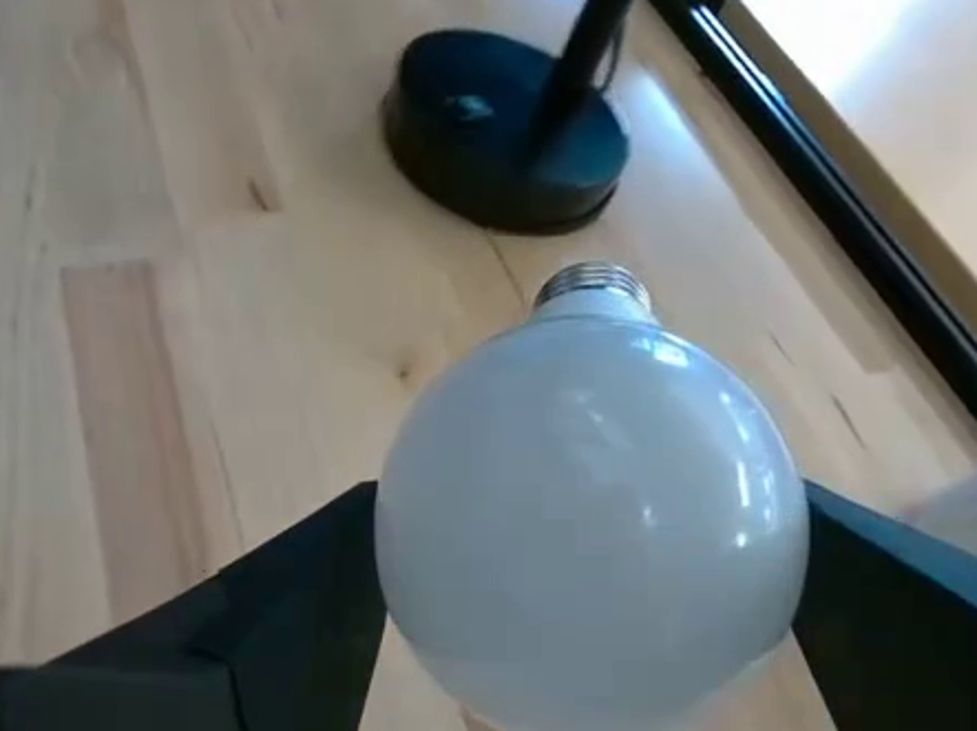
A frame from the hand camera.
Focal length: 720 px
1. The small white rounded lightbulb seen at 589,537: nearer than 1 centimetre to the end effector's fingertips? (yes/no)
No
